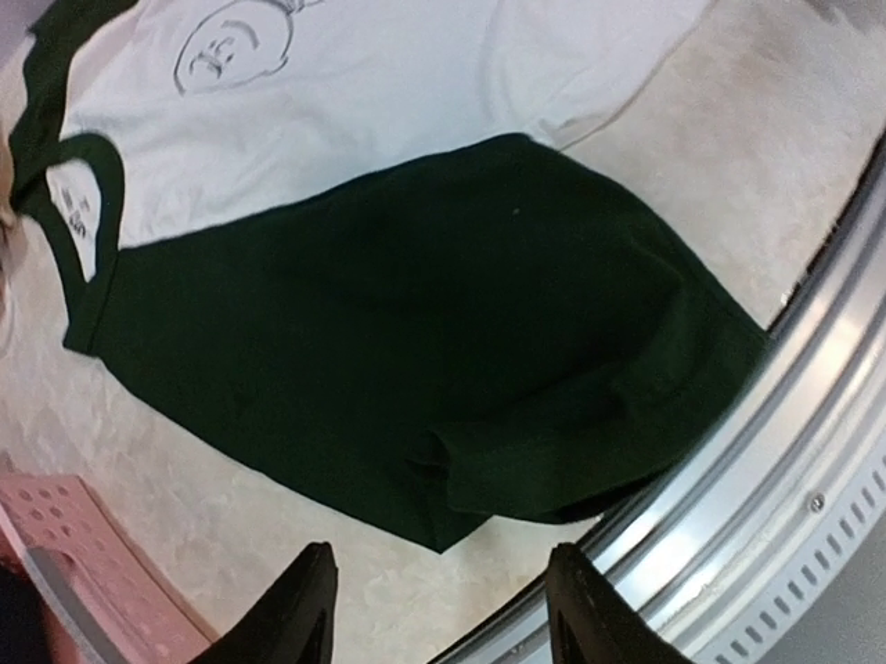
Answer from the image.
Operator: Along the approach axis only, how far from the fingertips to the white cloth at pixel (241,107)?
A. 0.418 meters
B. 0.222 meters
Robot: B
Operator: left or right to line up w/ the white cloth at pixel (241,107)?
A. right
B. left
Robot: B
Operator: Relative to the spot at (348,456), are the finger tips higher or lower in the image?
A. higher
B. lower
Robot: B
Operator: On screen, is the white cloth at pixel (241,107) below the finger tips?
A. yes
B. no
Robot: B
